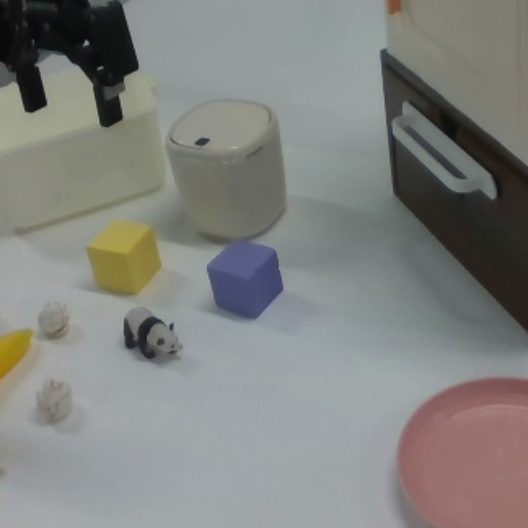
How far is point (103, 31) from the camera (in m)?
0.77
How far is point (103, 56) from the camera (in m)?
0.78
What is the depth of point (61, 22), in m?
0.80
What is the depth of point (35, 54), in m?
0.86
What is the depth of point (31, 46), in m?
0.83
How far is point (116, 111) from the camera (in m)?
0.82
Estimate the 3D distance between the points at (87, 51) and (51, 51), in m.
0.04
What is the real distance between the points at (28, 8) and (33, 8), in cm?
0.6
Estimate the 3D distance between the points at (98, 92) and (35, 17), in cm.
8.1
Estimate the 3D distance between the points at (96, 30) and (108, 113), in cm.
7.5
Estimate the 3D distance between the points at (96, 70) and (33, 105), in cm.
10.5
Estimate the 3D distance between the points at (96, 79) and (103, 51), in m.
0.03
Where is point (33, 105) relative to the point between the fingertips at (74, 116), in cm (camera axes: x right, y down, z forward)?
-4.0, -1.1, 1.7
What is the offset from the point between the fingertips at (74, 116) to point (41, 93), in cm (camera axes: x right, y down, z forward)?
-3.4, -2.2, 2.2
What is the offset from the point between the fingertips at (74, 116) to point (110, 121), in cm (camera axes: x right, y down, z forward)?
3.7, 0.7, -3.5
